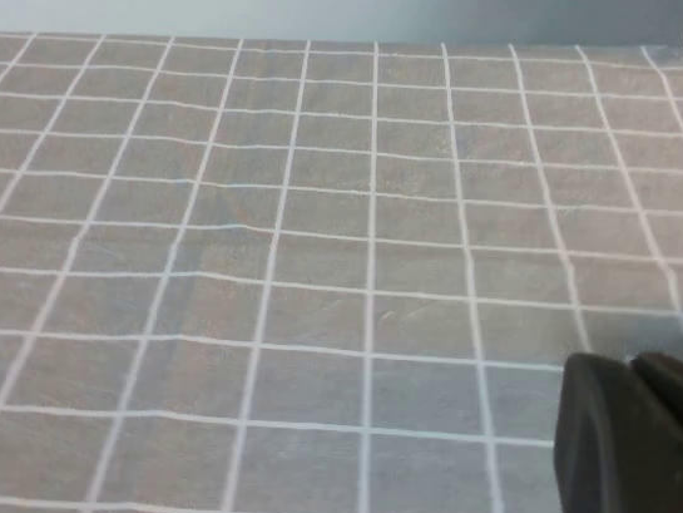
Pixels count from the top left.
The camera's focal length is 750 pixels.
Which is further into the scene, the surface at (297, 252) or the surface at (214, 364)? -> surface at (297, 252)
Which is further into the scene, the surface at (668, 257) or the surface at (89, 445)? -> surface at (668, 257)
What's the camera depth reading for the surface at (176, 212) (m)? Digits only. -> 0.382
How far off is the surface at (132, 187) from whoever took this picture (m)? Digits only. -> 0.398
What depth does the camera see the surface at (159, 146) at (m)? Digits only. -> 0.426
